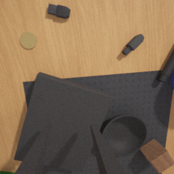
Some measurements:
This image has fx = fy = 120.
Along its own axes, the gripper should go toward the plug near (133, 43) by 9 cm right and 11 cm up.
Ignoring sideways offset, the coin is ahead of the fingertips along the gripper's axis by 5 cm.
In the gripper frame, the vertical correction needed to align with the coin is 11 cm up.
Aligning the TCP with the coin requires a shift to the left.
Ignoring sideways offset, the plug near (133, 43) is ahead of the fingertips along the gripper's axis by 5 cm.
